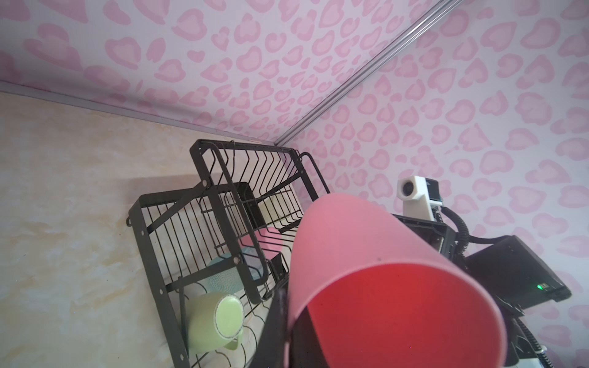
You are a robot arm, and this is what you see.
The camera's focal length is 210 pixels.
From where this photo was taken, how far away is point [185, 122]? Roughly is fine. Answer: ~24 inches.
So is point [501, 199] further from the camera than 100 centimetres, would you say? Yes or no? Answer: No.
